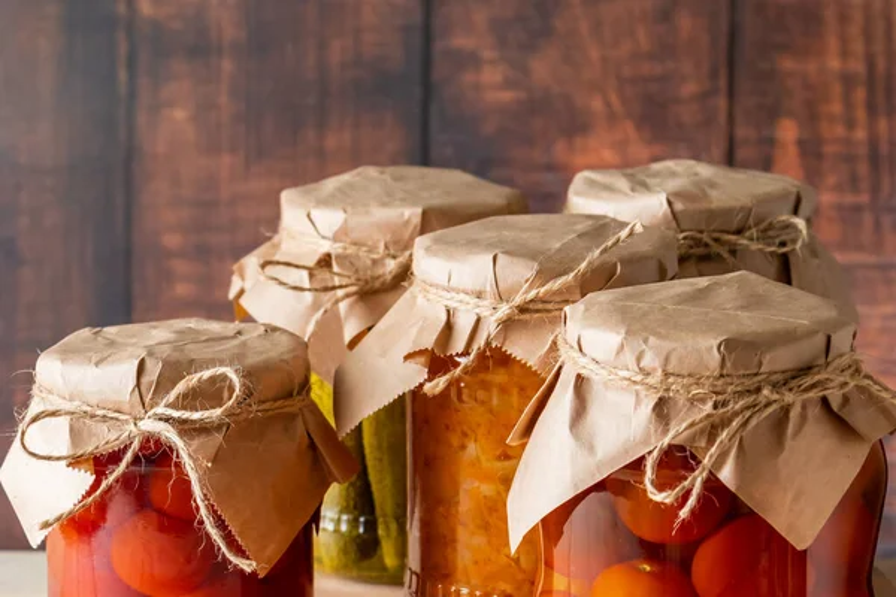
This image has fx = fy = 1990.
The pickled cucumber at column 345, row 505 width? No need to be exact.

About 2cm.

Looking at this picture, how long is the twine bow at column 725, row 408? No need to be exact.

About 9cm.

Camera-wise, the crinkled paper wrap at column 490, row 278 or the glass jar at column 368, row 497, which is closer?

The crinkled paper wrap.

